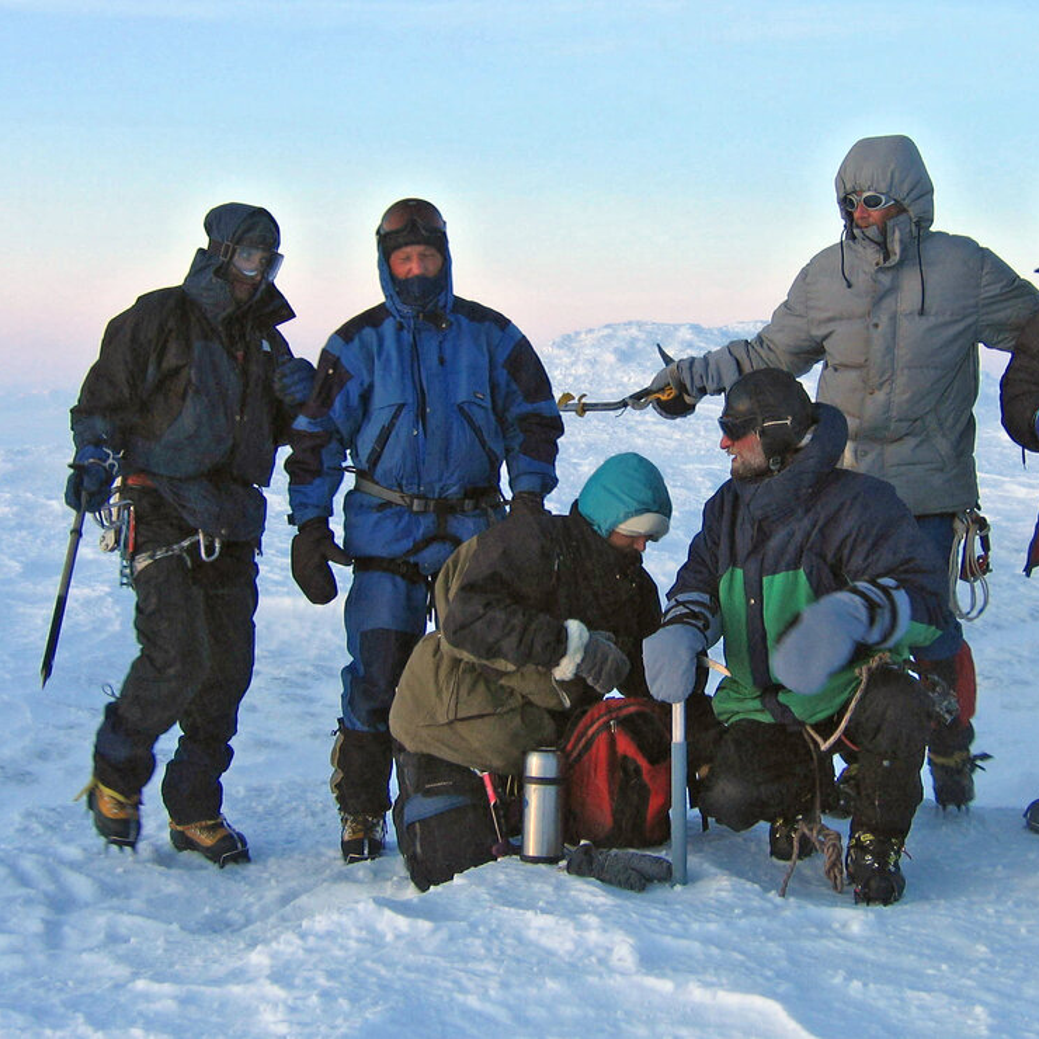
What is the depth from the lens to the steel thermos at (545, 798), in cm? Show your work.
Opposite edges: (545, 748), (541, 863)
Real size across the line of sight: about 32.7 cm
Size in pixels = sqrt((545 - 541)^2 + (863 - 748)^2) = 115 px
Focal length: about 1310 px
Depth = focal length * real size / size in pixels = 1310 * 32.7 / 115 = 372.5 cm
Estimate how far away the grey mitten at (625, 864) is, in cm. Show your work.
Opposite edges: (564, 859), (671, 877)
Real size across the line of sight: about 28.2 cm
Size in pixels = sqrt((671 - 564)^2 + (877 - 859)^2) = 109 px
Depth = focal length * real size / size in pixels = 1310 * 28.2 / 109 = 338.9 cm
